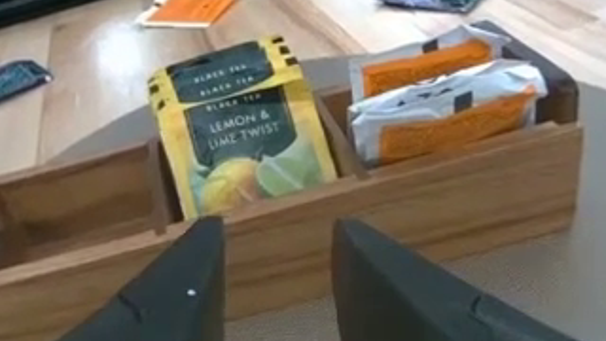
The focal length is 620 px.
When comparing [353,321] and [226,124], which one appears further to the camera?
[226,124]

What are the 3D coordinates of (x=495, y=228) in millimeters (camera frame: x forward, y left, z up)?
(253, -74, -22)

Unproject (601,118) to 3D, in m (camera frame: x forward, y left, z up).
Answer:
(0.323, -0.146, 0.026)

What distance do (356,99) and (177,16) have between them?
1.075 feet

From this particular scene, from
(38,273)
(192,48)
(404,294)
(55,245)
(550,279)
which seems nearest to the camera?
(404,294)

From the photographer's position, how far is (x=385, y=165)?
0.236 metres

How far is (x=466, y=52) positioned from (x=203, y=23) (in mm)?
313

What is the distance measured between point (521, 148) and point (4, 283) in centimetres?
19.4

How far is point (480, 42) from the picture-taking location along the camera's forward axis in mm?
249

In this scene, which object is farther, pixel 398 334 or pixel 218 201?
pixel 218 201

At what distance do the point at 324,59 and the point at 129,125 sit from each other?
13.9cm

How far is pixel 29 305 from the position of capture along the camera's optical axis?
221mm

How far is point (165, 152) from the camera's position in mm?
276

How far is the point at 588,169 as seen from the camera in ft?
0.962

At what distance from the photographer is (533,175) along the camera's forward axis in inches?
9.54

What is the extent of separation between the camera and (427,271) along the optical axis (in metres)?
0.085

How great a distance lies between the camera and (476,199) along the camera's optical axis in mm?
243

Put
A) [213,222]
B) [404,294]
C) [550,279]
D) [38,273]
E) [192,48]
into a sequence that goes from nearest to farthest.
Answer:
[404,294] < [213,222] < [38,273] < [550,279] < [192,48]

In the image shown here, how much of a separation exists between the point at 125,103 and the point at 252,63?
0.181 meters

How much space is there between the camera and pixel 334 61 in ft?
1.378

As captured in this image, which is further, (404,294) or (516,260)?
(516,260)

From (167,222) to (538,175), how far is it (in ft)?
0.462

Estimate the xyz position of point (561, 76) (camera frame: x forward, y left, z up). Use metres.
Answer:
(0.231, -0.092, 0.034)
